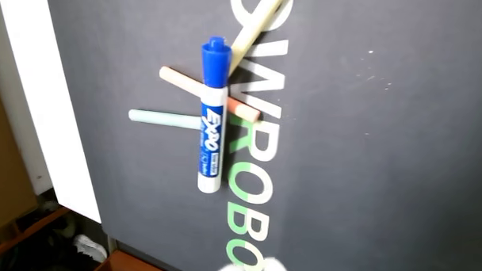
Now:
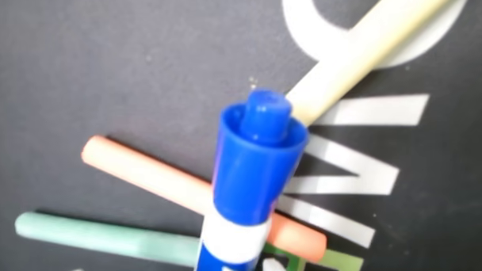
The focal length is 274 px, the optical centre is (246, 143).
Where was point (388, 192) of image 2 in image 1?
[283, 88]
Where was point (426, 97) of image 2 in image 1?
[287, 41]
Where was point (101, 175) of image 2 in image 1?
[166, 88]
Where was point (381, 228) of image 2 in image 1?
[282, 106]
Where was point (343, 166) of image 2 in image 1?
[262, 75]
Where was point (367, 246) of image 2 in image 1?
[279, 117]
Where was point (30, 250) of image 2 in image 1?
[131, 135]
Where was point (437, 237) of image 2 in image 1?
[306, 110]
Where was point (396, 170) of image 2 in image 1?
[283, 76]
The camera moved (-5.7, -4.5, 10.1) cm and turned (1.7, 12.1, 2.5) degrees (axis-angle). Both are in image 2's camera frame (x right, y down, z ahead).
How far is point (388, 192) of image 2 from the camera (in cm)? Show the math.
Same point in image 1: (283, 88)
Lens distortion: small
With the camera's turn undone = (283, 88) rotated by (-1.7, -12.1, -2.5) degrees = (223, 96)
Parallax in x = 223 - 388 = -165 px
Pixels from centre = 223 - 246 = -23 px
Depth = (focal length * move right - pixels from centre * move ahead) / parallax = (274 * (-5.7) - (-23) * 10.1) / (-165) = (-1561.8 - (-232.3)) / (-165) = -1329.5 / (-165) = 8.1 cm
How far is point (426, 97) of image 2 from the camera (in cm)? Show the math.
Same point in image 1: (287, 41)
Lens distortion: small
With the camera's turn undone = (287, 41) rotated by (-1.7, -12.1, -2.5) degrees = (224, 50)
Parallax in x = 224 - 426 = -202 px
Pixels from centre = 224 - 246 = -22 px
Depth = (focal length * move right - pixels from centre * move ahead) / parallax = (274 * (-5.7) - (-22) * 10.1) / (-202) = (-1561.8 - (-222.2)) / (-202) = -1339.6 / (-202) = 6.6 cm
